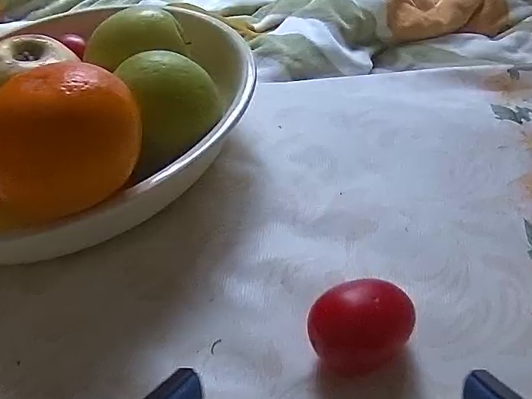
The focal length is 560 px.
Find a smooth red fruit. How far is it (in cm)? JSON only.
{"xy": [360, 322], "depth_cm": 16.5}
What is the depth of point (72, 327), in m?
0.182
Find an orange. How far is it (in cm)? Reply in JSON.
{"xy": [60, 129], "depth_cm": 15.1}
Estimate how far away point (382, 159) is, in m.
0.249
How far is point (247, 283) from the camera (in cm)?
19.9
